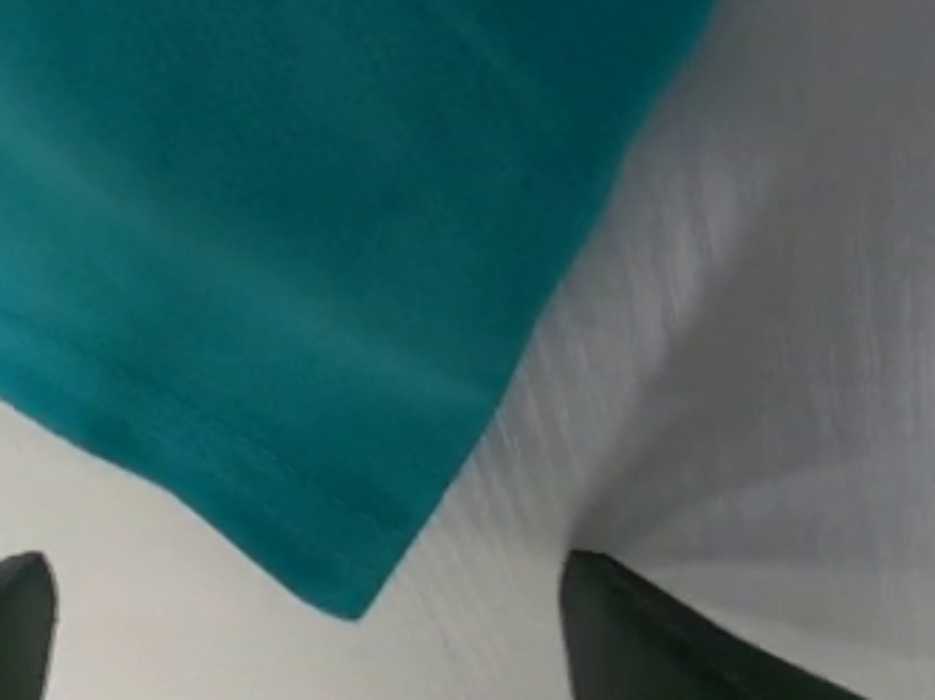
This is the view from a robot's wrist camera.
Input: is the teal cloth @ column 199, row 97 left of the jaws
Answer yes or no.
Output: yes
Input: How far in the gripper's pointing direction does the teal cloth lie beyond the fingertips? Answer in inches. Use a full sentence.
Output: Measured along the approach axis, the fingertips are short of the teal cloth by 0.8 inches.
